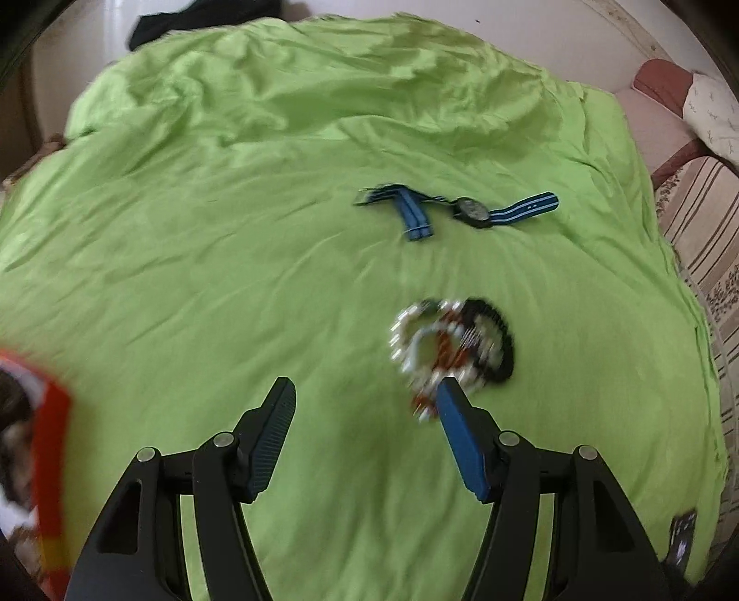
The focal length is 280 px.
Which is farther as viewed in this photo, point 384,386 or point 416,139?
point 416,139

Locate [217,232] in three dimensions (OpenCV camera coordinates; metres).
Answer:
(-0.119, -0.061, 0.197)

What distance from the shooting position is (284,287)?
0.179 metres

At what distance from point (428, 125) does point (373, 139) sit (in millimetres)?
69

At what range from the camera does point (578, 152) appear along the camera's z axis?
26.3cm

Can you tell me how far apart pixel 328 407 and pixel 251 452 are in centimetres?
7.2

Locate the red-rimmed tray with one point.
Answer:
(50,438)

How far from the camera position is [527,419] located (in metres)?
0.156

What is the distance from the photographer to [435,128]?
0.905 feet

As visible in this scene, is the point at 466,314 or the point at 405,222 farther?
the point at 405,222

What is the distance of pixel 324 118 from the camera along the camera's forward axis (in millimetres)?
281

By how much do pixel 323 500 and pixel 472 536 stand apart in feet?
0.282

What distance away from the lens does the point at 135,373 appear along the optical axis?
12.9 centimetres

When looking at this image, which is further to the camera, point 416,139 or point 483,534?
point 416,139

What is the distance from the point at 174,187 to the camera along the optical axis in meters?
0.229

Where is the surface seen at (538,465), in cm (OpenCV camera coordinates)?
(4.8, 4.4, 6.0)

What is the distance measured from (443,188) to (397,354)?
0.673ft

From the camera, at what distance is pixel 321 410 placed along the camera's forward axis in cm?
14.0
